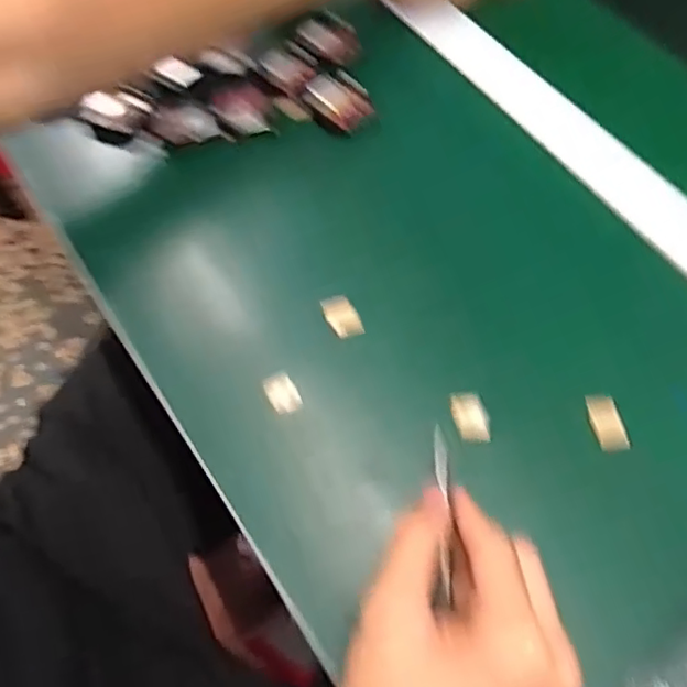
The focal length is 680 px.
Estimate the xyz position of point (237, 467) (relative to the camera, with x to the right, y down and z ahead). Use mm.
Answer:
(-95, 111, 609)

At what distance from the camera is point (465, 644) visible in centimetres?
27.2

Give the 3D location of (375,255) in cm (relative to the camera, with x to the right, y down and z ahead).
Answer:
(2.5, -6.9, 53.4)

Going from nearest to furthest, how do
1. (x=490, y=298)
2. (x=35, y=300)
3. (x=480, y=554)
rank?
(x=480, y=554)
(x=490, y=298)
(x=35, y=300)

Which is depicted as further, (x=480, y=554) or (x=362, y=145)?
(x=362, y=145)

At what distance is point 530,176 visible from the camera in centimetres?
48.2

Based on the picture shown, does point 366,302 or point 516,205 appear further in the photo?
point 366,302

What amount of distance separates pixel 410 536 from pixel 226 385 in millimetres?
318

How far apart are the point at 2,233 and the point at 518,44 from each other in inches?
46.05

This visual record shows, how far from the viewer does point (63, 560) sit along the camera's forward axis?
495 mm

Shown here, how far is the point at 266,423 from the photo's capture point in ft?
1.97

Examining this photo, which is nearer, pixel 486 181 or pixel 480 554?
pixel 480 554

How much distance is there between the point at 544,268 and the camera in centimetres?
52.4

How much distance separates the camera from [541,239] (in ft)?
1.68

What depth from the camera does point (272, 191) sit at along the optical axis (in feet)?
1.63

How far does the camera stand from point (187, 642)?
493 mm

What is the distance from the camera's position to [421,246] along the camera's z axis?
52.8 cm

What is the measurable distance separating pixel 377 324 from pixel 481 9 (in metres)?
0.26

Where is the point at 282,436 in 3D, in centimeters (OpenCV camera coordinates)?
(-5.4, 8.3, 60.4)

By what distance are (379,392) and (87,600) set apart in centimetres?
27.6

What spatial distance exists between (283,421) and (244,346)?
77 millimetres

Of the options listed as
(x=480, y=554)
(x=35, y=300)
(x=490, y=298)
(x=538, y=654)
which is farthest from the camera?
(x=35, y=300)

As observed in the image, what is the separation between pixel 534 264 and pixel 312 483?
0.885 feet
